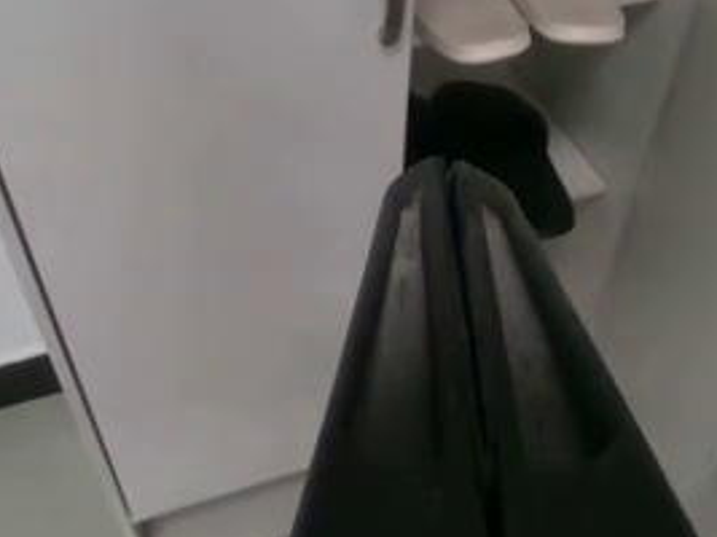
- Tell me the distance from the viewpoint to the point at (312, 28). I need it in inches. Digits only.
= 21.2
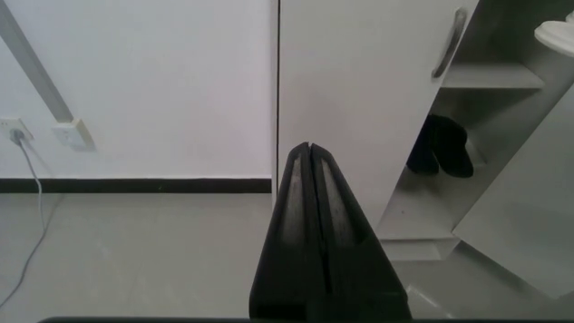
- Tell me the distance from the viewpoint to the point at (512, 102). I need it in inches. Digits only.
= 27.7
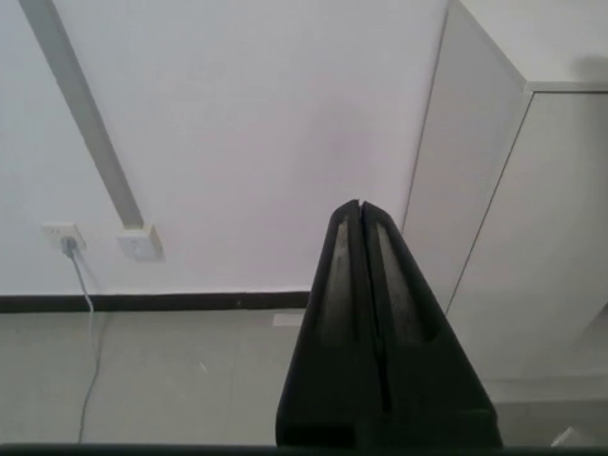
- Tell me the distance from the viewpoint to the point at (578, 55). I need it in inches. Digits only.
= 16.8
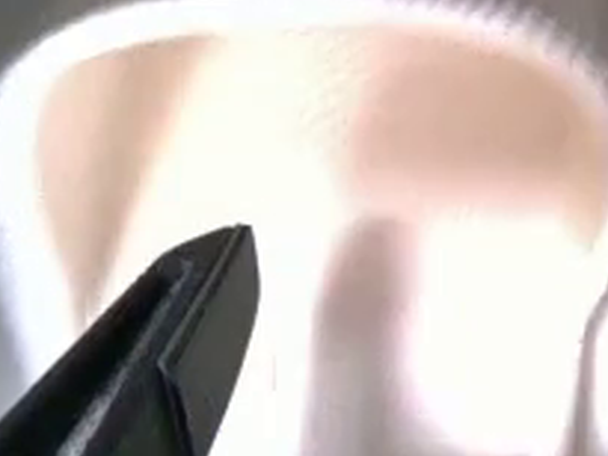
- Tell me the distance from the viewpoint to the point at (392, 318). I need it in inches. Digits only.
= 5.8
